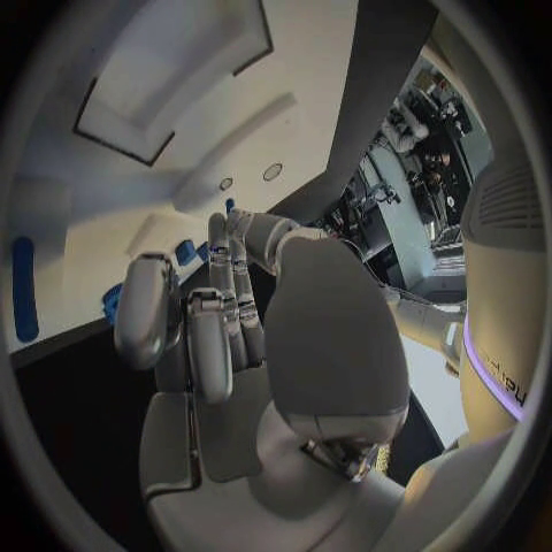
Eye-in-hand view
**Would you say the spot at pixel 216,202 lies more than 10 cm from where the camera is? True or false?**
True.

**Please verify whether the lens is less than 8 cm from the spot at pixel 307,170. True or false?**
False.

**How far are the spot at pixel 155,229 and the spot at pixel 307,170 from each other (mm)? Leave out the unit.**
194

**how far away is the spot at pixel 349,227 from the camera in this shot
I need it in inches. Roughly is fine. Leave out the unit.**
22

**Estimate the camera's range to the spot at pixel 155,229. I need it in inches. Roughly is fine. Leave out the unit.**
4

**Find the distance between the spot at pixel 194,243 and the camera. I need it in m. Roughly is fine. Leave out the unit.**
0.18

